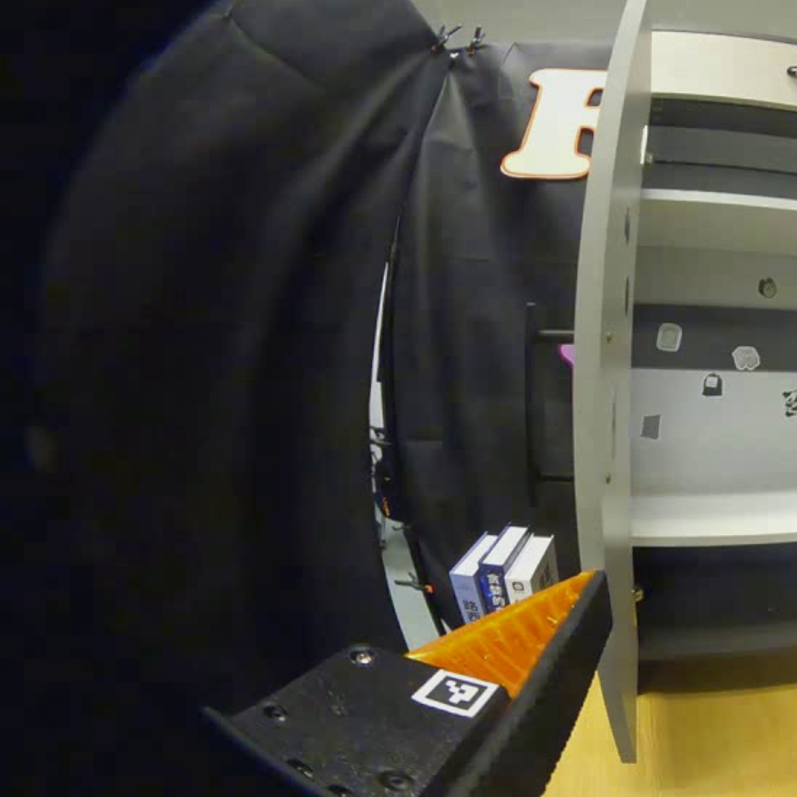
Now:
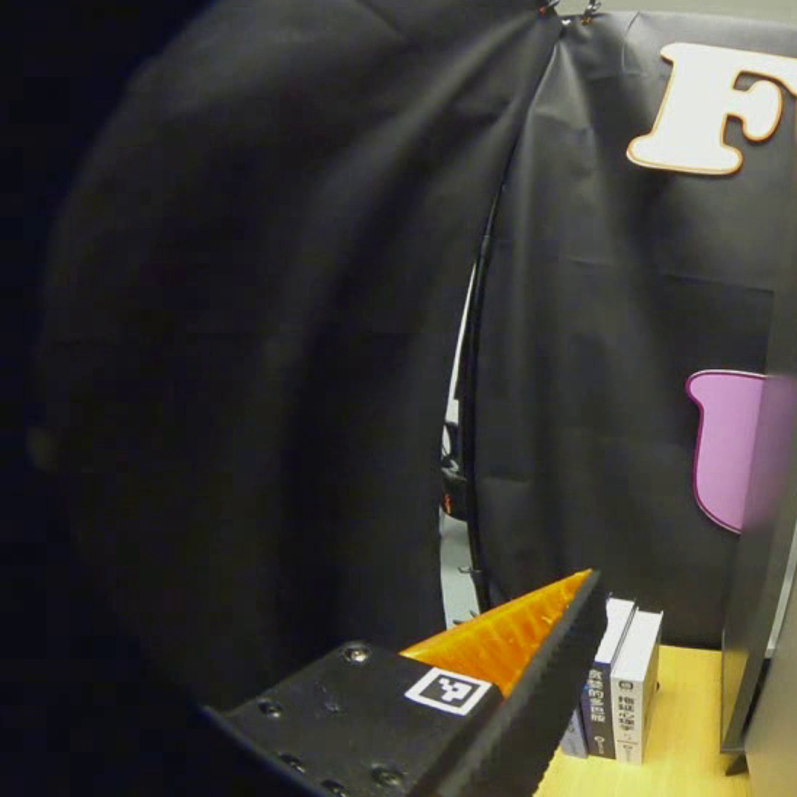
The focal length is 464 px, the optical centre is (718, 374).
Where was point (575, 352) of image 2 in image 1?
[469, 332]
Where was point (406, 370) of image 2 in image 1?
[340, 354]
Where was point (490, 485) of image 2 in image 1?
[411, 446]
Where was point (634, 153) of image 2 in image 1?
[508, 167]
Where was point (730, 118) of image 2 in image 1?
[583, 130]
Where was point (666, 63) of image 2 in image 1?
[534, 87]
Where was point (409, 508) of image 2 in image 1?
[347, 475]
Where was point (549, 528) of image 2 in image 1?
[462, 482]
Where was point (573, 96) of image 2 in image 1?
[460, 121]
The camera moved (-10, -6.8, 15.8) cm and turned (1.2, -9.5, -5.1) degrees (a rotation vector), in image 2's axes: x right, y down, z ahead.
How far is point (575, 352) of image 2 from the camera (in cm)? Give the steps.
In image 1: (469, 332)
Lens distortion: too large to triangulate
Depth by eye ~ 65.8 cm
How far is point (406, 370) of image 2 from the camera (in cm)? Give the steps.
In image 1: (340, 354)
Lens distortion: too large to triangulate
Depth by eye ~ 50.6 cm
